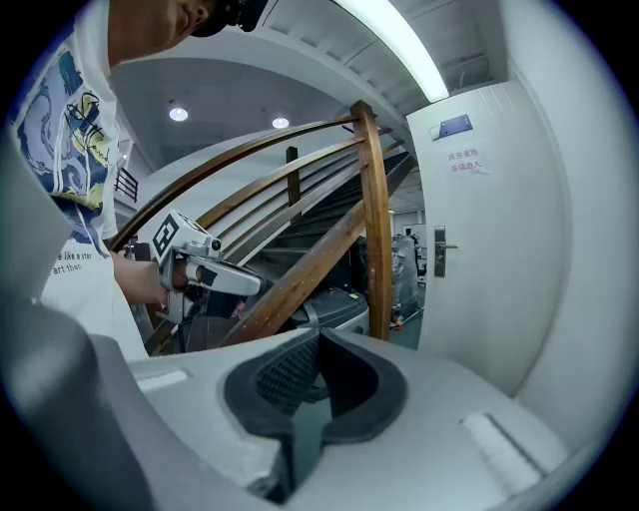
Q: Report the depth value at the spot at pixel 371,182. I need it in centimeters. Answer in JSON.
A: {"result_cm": 106.7}
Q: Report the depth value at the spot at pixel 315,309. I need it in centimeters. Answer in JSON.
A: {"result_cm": 85.6}
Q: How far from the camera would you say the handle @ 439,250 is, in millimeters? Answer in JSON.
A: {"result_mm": 826}
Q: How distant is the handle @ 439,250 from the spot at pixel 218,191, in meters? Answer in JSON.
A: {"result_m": 2.561}
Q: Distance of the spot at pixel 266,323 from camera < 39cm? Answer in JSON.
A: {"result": false}
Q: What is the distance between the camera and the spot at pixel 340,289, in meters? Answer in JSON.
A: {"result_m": 1.126}
